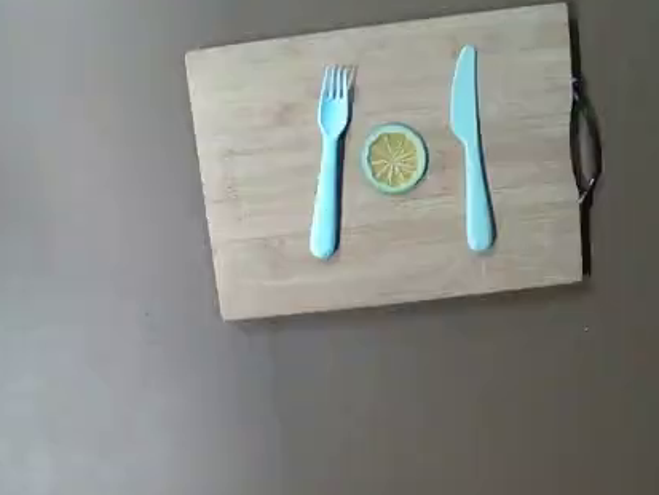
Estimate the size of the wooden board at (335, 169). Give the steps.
Physical span ≈ 32.8 cm
Edges: (203, 185), (568, 142)
Span in the image = √((568 − 203)² + (185 − 142)²) = 368 px
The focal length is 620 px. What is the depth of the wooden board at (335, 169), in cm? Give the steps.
Depth = focal length × physical span ÷ span in the image = 620 × 32.8 ÷ 368 = 55.3 cm
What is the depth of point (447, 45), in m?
0.537
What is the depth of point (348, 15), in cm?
54.3
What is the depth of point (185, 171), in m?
0.571
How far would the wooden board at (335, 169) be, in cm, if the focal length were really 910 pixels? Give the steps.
Depth = focal length × physical span ÷ span in the image = 910 × 32.8 ÷ 368 = 81.1 cm
